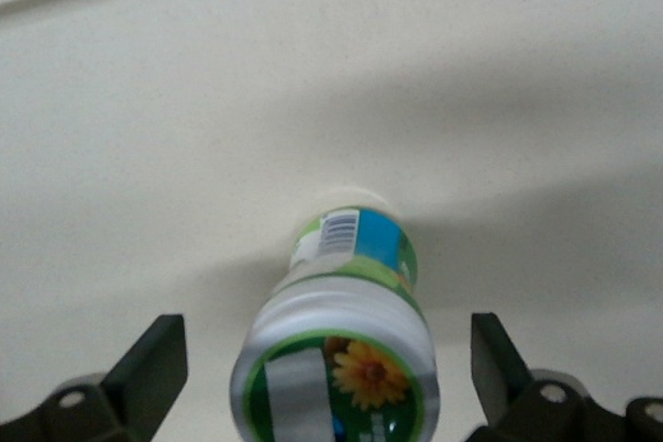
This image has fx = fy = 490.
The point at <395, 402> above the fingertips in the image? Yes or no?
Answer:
No
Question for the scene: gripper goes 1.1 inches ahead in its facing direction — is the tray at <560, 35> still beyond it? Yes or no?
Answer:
Yes
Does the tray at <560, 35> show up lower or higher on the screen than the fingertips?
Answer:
Higher
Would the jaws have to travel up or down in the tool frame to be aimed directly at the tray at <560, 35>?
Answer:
Up
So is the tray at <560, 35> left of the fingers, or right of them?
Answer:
Right
